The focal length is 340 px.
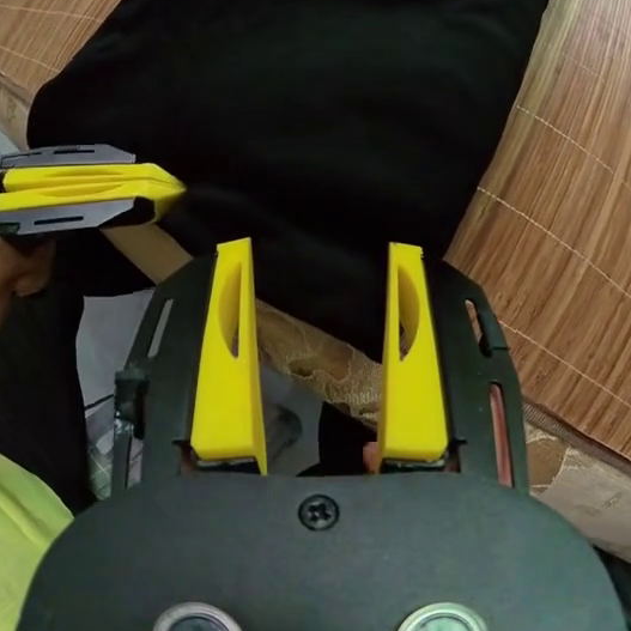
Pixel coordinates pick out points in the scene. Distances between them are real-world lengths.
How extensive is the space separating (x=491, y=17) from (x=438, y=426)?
19.7cm

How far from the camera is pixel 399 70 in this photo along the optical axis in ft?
0.430

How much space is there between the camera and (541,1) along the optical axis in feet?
0.369

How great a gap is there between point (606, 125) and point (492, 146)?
4.92 inches

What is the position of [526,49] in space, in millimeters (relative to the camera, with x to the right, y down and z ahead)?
(118, -140, 122)

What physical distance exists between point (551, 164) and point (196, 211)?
0.222m

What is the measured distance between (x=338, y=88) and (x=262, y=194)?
0.215ft

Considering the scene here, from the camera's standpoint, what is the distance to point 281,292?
6.62 inches

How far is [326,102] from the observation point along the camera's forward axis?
139mm

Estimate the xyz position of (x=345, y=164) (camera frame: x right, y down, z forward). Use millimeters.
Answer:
(14, -68, 140)

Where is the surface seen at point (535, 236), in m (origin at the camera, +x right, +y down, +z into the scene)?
(0.140, -0.045, 0.180)

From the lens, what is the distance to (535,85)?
0.161 metres

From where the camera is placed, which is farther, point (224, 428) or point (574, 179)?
point (574, 179)

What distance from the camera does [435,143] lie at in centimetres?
13.5

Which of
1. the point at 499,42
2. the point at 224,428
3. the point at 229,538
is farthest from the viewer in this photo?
the point at 499,42

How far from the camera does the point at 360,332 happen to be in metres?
0.167

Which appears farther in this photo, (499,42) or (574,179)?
(574,179)

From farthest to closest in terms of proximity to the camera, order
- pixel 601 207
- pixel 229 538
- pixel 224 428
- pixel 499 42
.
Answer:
pixel 601 207 > pixel 499 42 > pixel 224 428 > pixel 229 538

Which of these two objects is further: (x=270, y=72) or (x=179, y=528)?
(x=270, y=72)

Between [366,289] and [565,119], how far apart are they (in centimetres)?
18.5

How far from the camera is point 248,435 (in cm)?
6.8

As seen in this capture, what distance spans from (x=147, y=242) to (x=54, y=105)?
0.138 m

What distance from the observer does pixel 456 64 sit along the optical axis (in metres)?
0.126
